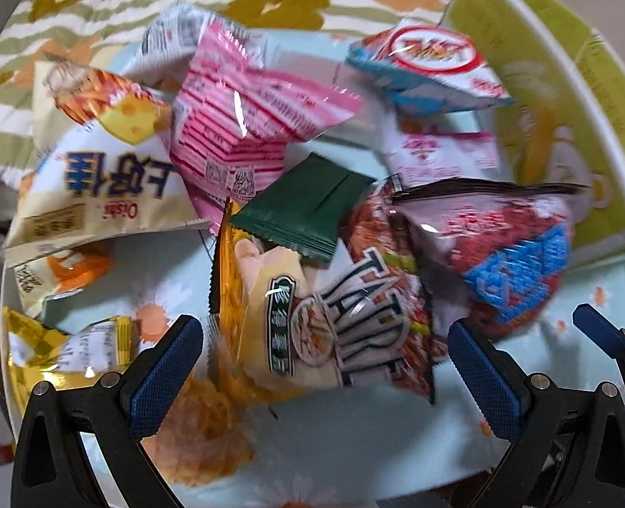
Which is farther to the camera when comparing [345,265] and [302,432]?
[302,432]

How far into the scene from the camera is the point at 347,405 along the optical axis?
0.173 metres

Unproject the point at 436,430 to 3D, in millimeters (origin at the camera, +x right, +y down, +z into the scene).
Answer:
(89, 132, 172)

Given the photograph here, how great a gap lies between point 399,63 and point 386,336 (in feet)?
0.555

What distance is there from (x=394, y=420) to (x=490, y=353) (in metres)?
0.123

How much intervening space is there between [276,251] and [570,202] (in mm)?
168

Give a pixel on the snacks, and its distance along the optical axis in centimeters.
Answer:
(326, 212), 14.7 centimeters

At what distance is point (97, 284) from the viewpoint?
0.169 meters

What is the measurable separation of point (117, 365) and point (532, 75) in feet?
1.096

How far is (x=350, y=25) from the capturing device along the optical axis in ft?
1.676

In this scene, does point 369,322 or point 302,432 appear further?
point 302,432

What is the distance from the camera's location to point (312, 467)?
159 mm

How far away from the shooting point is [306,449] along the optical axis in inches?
6.39

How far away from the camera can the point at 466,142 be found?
204 mm

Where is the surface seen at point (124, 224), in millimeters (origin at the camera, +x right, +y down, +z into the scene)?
(-96, -14, 126)

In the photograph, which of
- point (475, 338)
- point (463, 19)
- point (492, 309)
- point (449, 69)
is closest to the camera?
point (475, 338)

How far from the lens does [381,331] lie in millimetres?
127

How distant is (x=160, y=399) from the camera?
0.075m
